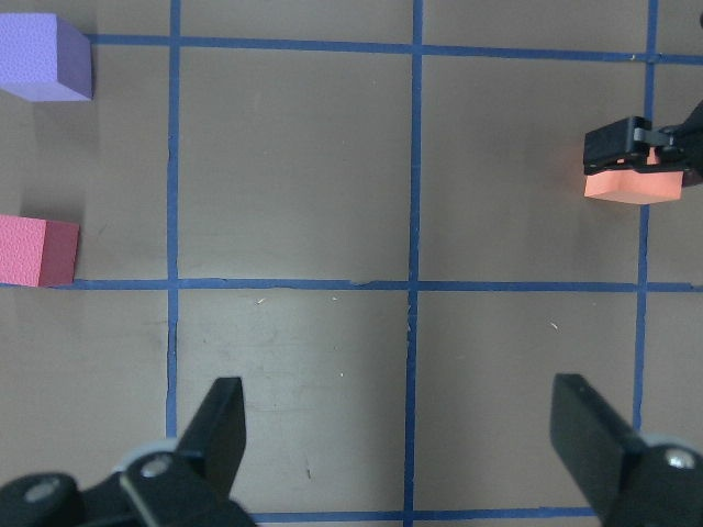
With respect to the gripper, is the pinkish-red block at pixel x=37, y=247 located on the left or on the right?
left
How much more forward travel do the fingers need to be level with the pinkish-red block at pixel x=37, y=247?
~0.284 metres
